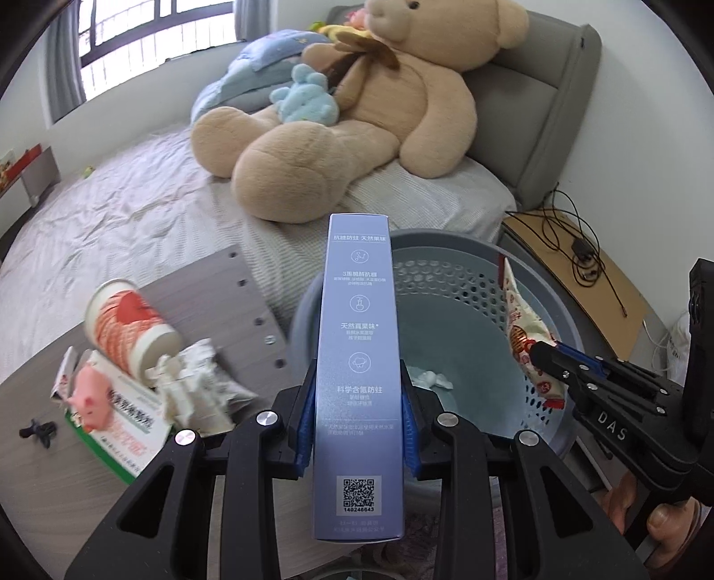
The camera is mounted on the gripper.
Q: How far is the red-patterned paper cup at pixel <130, 333> from where the picture was taken? No need to be exact.
A: 0.15 meters.
Q: In terms of distance to the camera, which is greater: the spot at <558, 425> or the tall blue cardboard box at pixel <357, 357>?
A: The spot at <558, 425>.
Q: Which is farther out, the spot at <275, 182> or the table at pixel <232, 286>?
A: The spot at <275, 182>.
Q: So how far away from us is the spot at <418, 148> in this picture? No need to be exact.
A: 0.60 meters.
Q: What is the Euclidean distance between the spot at <413, 269> and the tall blue cardboard box at pixel <357, 357>? No need to be exact.
A: 0.22 meters.
Q: How far back from the lens is the spot at <437, 350>? No need to be exact.
A: 0.40 meters.
Q: Okay, the spot at <241, 281> versus the spot at <413, 269>: which one's closer to the camera?
A: The spot at <241, 281>.
